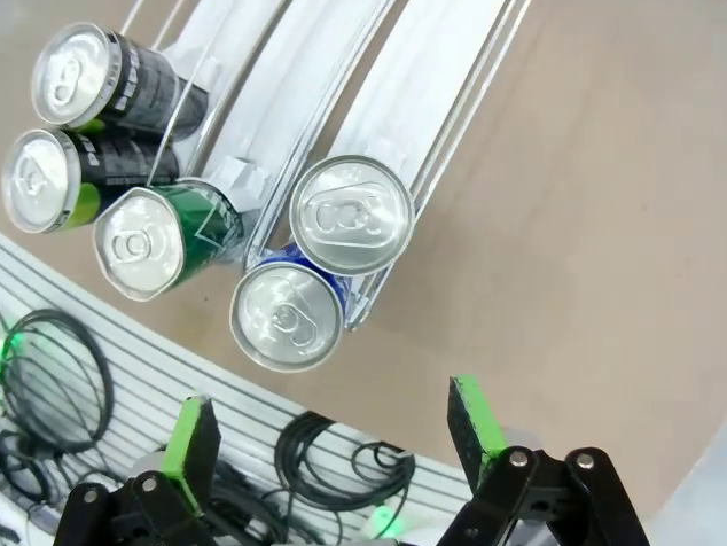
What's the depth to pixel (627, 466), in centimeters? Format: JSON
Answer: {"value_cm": 36.5}
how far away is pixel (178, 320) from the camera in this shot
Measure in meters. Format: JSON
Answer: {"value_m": 0.330}
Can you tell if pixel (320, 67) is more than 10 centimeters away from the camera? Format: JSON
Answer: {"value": true}
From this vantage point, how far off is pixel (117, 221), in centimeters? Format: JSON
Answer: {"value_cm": 17.1}
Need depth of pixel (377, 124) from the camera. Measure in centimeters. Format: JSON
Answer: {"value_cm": 28.9}
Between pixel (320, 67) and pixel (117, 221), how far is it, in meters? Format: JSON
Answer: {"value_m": 0.187}
